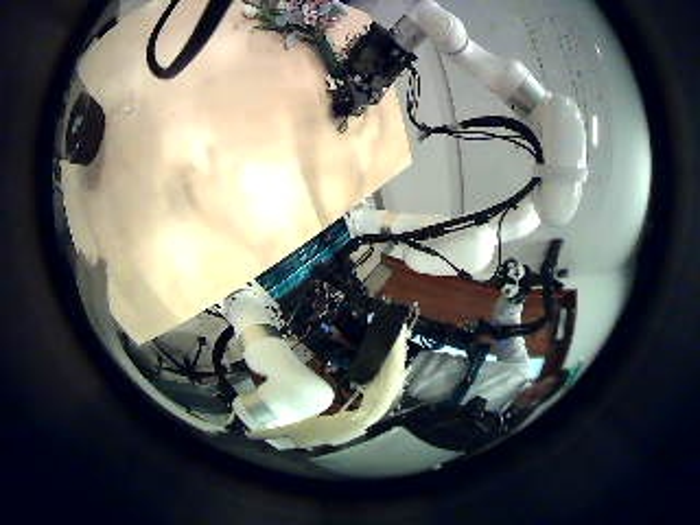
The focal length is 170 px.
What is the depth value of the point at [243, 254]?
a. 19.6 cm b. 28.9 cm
b
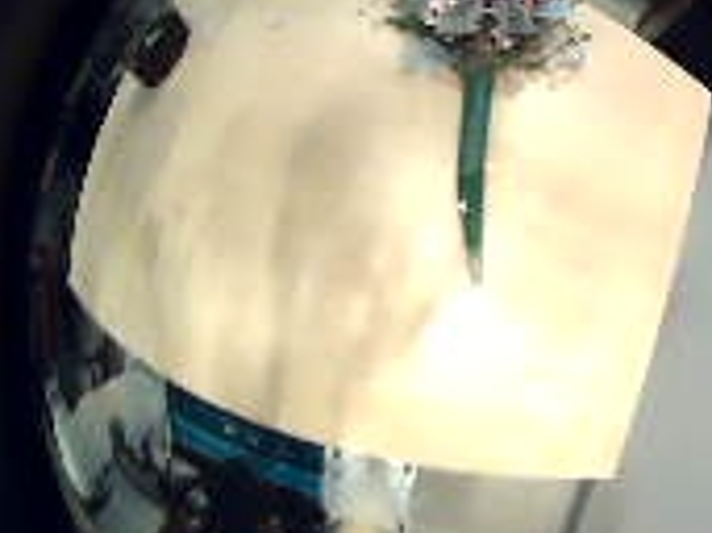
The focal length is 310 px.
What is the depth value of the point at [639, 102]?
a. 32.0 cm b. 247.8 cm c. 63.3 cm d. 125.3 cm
a
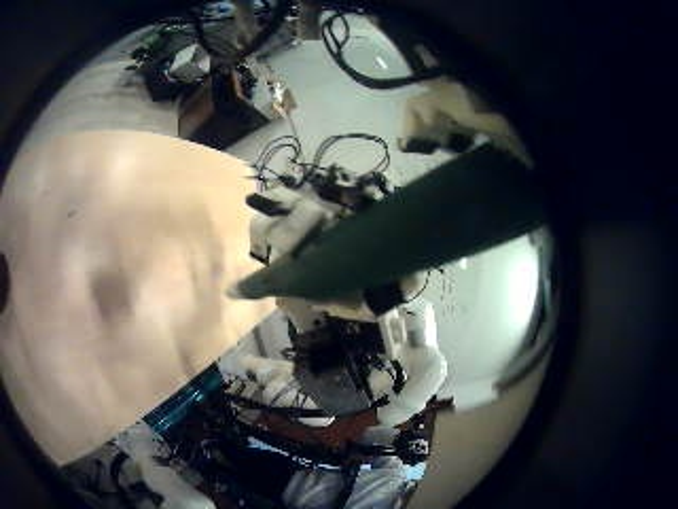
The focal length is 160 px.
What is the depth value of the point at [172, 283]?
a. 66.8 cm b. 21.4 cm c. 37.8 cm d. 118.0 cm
c
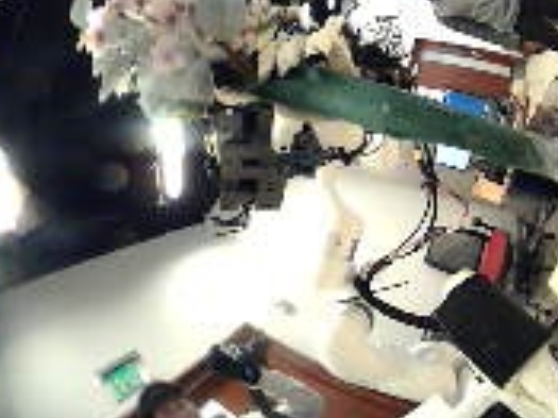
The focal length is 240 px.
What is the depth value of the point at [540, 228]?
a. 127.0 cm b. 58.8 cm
a
